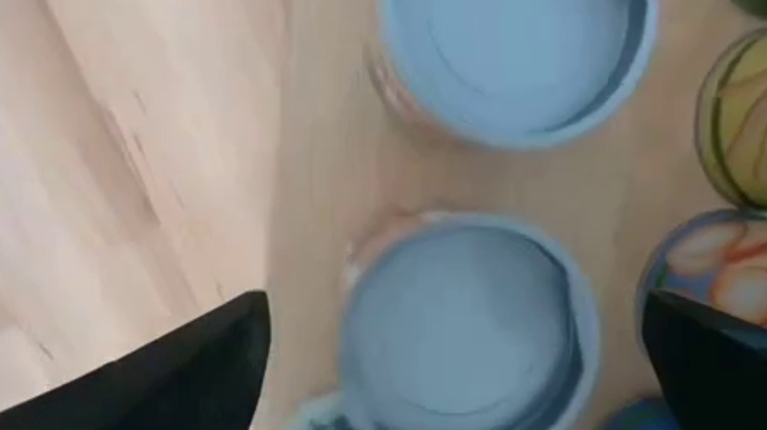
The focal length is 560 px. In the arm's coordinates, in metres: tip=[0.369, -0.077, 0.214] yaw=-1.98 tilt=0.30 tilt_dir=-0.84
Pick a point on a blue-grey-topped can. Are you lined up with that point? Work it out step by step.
Blue-grey-topped can: pixel (458, 340)
Going straight down, the gripper lands at: (448, 290)
Offset right in the image ≈ 0.003 m
Offset up in the image ≈ -0.012 m
Image right, in the arm's axes = (cos(yaw), sin(yaw)) = (cos(-1.98), sin(-1.98)) = (-0.398, -0.917)
Image up, in the arm's axes = (-sin(yaw), cos(yaw)) = (0.917, -0.398)
Move = offset right × image right + offset up × image up = 0.003 × (-0.398, -0.917) + (-0.012) × (0.917, -0.398) = (-0.012, 0.002) m
Goal = tip + move = (0.369, -0.077) + (-0.012, 0.002) = (0.357, -0.075) m
Length of the move = √((-0.012)² + 0.002²) = 0.012 m
Lined up (within 0.02 m)? 0.012 < 0.02, so yes
